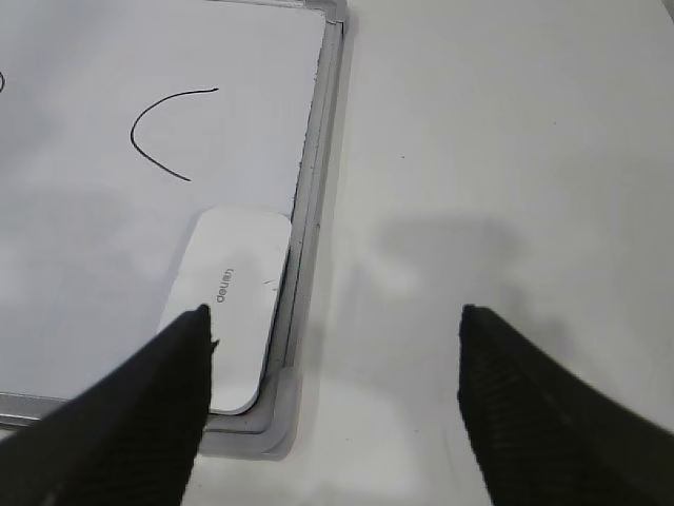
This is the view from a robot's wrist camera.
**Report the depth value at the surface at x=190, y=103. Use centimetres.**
45.2 centimetres

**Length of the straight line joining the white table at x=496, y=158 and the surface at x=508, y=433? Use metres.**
0.371 metres

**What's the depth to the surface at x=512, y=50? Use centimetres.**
52.4 centimetres

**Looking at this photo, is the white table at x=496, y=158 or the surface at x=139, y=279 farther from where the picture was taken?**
the white table at x=496, y=158

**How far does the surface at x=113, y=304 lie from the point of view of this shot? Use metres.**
0.340 metres

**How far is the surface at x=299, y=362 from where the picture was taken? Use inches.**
13.0 inches

